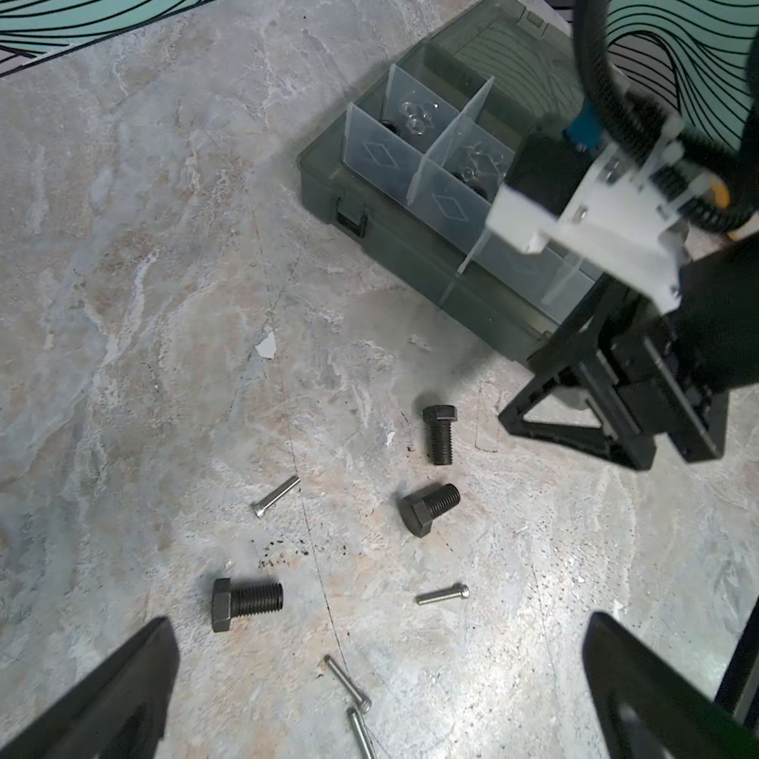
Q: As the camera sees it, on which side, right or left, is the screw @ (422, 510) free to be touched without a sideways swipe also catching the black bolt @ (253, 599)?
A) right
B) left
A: A
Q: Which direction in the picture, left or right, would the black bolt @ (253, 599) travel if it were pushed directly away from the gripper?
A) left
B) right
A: A
